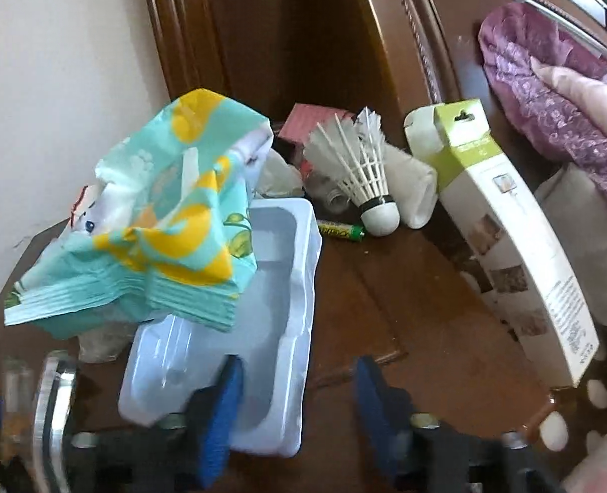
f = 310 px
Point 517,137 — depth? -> 240 mm
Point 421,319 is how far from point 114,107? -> 392 mm
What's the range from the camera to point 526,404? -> 105 mm
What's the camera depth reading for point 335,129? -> 201 mm
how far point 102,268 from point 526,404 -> 193 mm
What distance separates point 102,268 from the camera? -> 95 mm
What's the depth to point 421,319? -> 156 mm
